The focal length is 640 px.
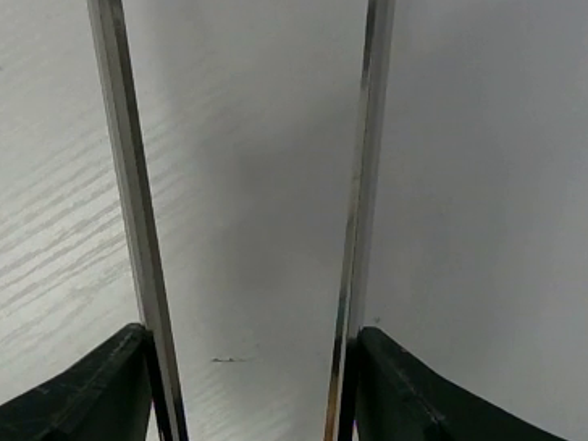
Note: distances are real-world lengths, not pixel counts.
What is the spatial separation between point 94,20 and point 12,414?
0.120 meters

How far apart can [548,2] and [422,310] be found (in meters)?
0.092

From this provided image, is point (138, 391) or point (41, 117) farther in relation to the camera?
point (41, 117)

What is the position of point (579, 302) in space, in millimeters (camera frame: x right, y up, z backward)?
(84, -25, -193)

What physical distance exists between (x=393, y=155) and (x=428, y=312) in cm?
4.8

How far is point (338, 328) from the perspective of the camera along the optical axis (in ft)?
0.623

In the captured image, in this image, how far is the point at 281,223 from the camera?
184mm

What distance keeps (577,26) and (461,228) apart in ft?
0.207

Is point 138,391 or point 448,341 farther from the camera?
point 448,341

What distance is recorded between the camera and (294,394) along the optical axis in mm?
192

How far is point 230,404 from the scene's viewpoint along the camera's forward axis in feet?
0.628

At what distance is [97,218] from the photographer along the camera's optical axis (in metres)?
0.181

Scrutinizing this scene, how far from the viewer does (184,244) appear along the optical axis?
0.601ft

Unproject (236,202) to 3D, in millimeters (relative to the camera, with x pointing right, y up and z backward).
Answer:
(-17, 5, -182)

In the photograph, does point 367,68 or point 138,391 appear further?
point 367,68

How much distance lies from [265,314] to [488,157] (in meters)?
0.078

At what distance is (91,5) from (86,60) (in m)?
0.015

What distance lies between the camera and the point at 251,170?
7.14 inches

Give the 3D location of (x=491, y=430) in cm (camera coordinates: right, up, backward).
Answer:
(2.6, -2.7, -8.4)

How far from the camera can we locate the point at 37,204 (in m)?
0.179

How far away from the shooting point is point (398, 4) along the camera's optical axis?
6.99 inches
